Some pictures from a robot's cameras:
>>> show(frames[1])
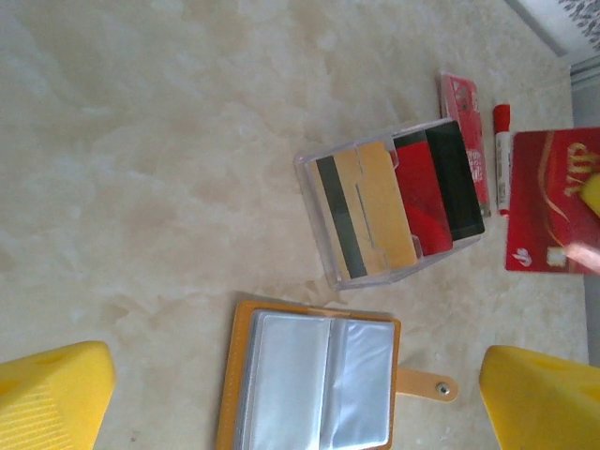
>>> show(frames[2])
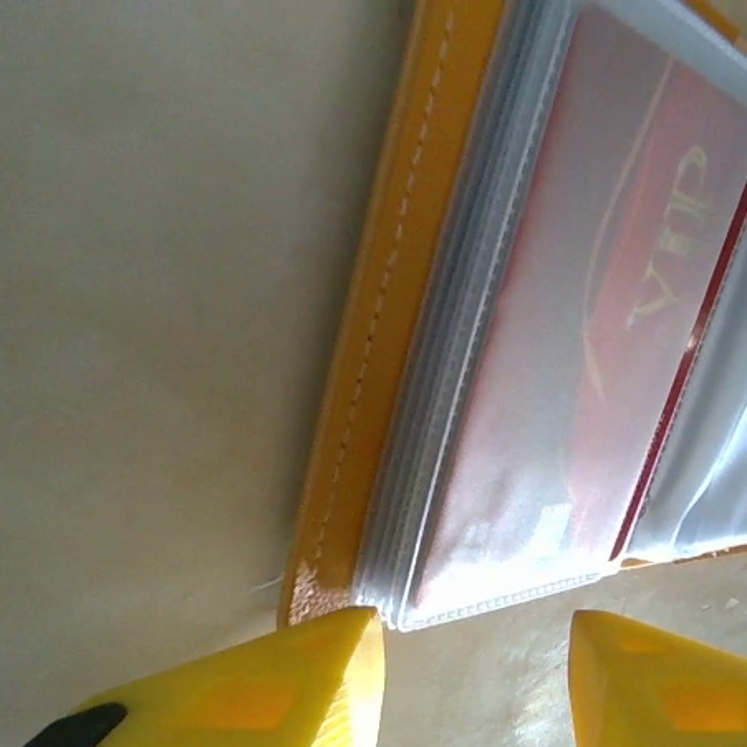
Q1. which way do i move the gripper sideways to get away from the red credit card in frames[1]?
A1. left

